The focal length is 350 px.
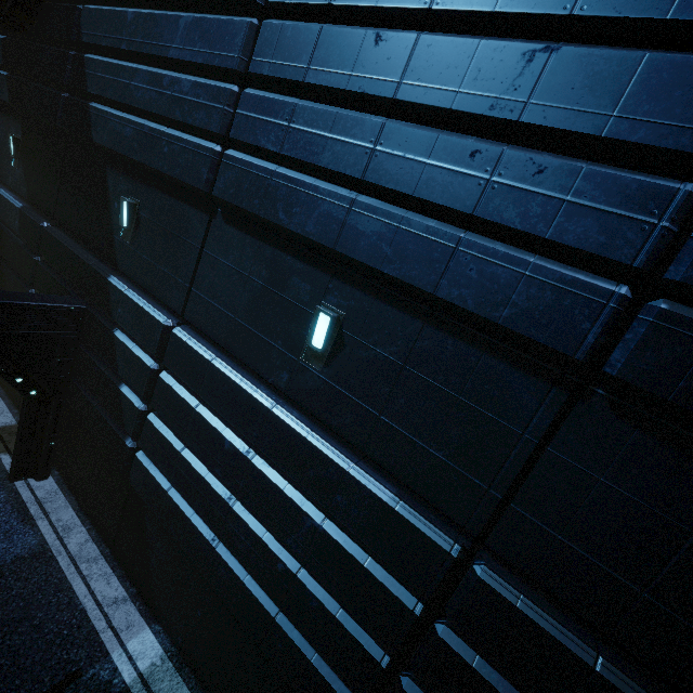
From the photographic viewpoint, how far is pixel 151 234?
22.9ft

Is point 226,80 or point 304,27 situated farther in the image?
point 226,80

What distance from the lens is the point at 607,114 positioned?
310cm

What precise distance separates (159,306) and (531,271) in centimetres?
658

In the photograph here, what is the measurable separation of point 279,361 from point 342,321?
50.3 inches

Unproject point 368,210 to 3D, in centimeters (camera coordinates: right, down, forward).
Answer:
(28, -169, 431)

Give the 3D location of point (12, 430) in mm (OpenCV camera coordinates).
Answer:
(-9663, 2428, 10023)

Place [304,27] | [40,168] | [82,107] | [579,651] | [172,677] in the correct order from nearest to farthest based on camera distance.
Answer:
[579,651] → [304,27] → [172,677] → [82,107] → [40,168]

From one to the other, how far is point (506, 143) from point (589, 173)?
2.89ft

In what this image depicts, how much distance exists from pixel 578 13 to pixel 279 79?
12.0 feet

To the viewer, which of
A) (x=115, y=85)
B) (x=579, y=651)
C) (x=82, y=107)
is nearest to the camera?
(x=579, y=651)

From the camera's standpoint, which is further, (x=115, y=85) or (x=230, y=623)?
(x=115, y=85)

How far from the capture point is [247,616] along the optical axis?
555 cm

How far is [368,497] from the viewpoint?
440 centimetres

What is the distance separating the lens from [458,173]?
376 centimetres

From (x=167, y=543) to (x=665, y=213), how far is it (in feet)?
29.6

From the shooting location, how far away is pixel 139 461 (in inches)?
276

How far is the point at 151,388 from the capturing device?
22.5 feet

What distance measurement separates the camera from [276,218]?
199 inches

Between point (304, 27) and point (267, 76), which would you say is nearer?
point (304, 27)

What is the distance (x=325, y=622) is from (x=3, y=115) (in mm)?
16116

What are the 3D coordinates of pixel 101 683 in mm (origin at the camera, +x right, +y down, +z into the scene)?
(-4297, 5909, 6070)

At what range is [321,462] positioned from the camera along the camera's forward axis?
4758 millimetres
